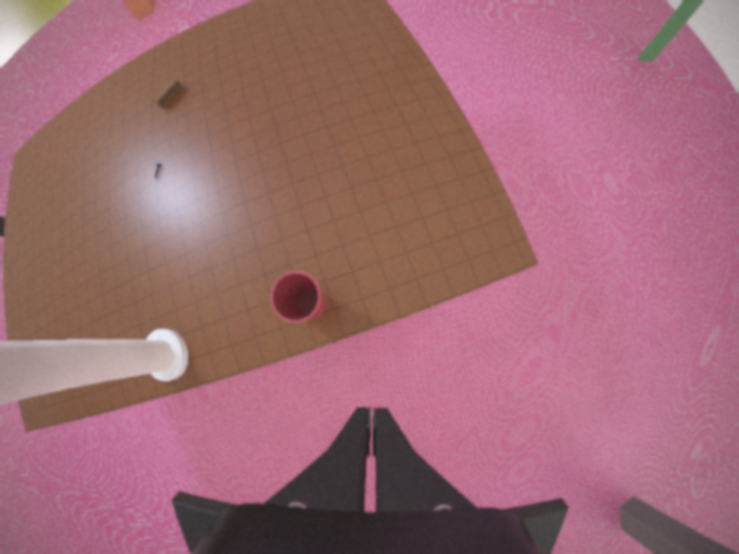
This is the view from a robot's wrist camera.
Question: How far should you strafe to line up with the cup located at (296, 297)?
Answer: left 4.7 inches

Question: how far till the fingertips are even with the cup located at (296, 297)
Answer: 14.1 inches

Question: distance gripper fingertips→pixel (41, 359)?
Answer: 12.6 inches

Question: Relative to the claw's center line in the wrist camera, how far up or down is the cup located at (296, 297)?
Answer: up 1.0 inches

